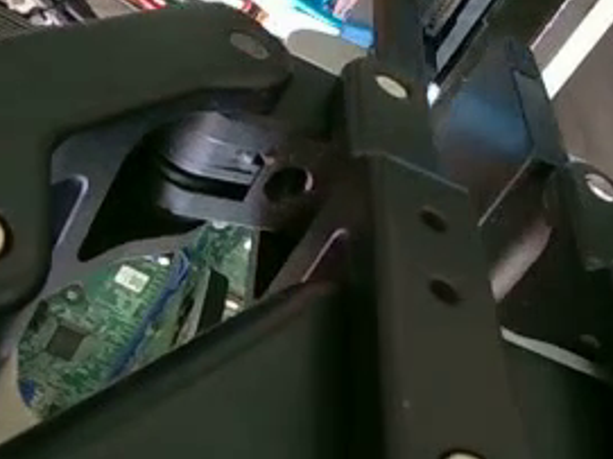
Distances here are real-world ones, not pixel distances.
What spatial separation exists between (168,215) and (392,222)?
3.6 centimetres

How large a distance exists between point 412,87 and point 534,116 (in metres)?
0.028

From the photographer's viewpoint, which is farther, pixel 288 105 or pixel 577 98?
pixel 577 98

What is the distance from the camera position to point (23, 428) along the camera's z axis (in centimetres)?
7.3

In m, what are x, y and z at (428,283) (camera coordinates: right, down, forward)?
(0.011, 0.005, 0.083)

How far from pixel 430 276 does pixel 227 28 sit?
45 millimetres

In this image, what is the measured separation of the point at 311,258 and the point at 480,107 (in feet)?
0.196

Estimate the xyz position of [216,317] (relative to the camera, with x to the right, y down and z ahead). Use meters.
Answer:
(-0.036, 0.034, 0.370)

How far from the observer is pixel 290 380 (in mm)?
77

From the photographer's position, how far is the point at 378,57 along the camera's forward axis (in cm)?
12.3

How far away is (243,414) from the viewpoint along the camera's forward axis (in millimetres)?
73

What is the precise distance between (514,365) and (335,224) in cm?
2.4

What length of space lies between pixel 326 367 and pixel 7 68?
4.2 centimetres

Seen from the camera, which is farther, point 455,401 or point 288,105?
point 288,105

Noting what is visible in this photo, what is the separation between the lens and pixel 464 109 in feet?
0.510

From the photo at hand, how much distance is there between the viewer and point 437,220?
9.2 centimetres

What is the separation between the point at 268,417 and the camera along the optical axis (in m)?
0.074

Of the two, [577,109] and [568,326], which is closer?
[568,326]

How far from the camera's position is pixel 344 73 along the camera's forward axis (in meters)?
0.117

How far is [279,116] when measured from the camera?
0.112 m

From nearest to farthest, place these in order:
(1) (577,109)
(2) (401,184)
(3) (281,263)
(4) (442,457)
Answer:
1. (4) (442,457)
2. (2) (401,184)
3. (3) (281,263)
4. (1) (577,109)

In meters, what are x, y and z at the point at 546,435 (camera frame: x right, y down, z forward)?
(0.022, 0.019, 0.084)

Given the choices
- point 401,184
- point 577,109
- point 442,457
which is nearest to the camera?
point 442,457
